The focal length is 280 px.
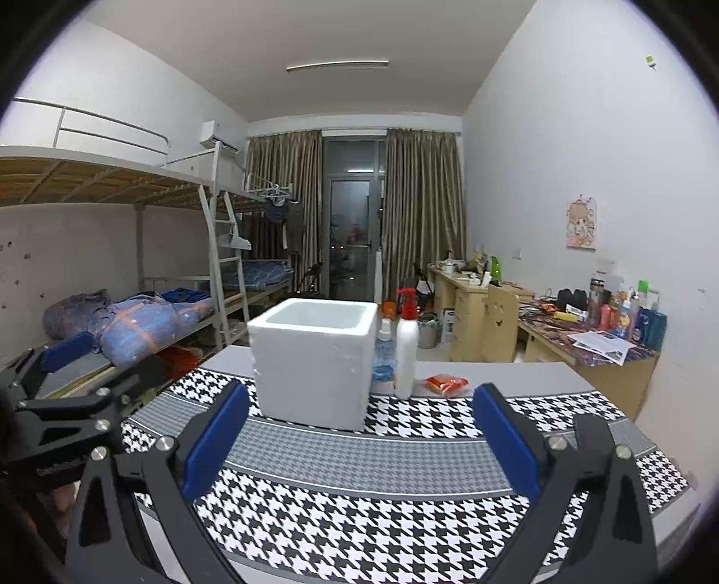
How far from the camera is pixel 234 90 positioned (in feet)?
8.218

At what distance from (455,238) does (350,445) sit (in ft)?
12.413

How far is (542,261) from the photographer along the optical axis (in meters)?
1.673

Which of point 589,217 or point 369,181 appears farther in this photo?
point 369,181

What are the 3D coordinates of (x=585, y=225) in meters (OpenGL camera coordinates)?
(1.287, 0.461, -1.129)

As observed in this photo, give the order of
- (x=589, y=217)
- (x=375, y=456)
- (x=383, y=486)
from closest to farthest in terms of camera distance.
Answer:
1. (x=383, y=486)
2. (x=375, y=456)
3. (x=589, y=217)

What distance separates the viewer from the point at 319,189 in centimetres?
373.3

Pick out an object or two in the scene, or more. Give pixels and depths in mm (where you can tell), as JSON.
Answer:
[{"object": "grey table", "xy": [517, 375], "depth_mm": 550}, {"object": "white pump bottle", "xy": [407, 351], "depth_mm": 458}, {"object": "cloth", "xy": [360, 508], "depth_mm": 246}, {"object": "clear water bottle", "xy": [383, 355]}]

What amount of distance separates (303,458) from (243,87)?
400.3 centimetres

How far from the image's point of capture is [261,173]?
373.5 cm

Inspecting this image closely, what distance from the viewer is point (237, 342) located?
2529 millimetres

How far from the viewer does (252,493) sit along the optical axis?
0.822 feet

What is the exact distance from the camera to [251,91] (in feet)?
8.605

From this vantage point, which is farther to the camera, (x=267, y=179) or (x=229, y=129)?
(x=267, y=179)

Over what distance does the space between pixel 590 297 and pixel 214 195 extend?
2488mm

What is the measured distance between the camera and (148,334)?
1073 mm

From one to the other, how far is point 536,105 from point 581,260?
1.286 metres

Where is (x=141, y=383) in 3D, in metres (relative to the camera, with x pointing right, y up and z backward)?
(-0.111, -0.039, -0.103)
